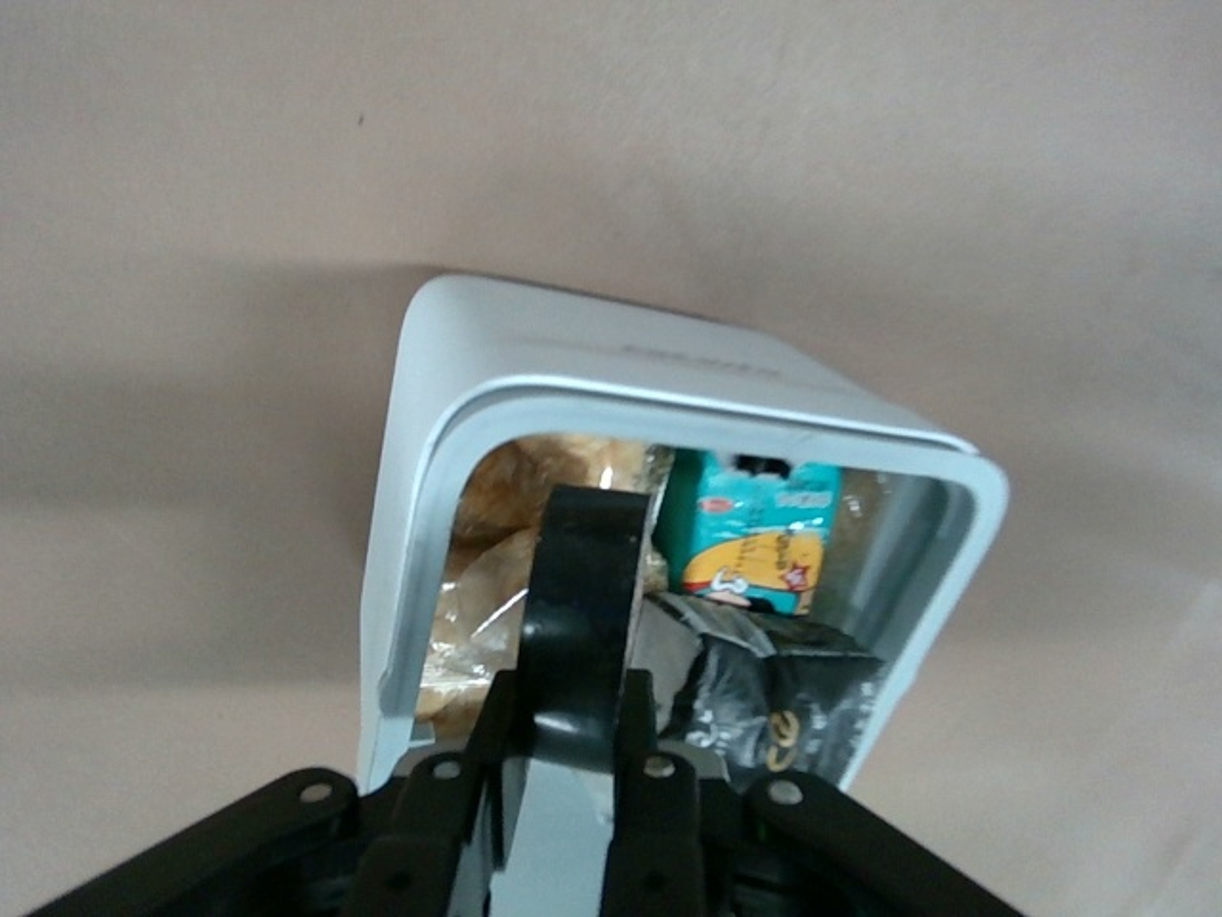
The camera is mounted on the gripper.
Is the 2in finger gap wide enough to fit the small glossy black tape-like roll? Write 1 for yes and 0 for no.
1
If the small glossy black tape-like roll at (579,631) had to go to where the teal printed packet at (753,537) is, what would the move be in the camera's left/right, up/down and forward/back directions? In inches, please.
1.6in to the right; 0.5in up; 2.2in forward
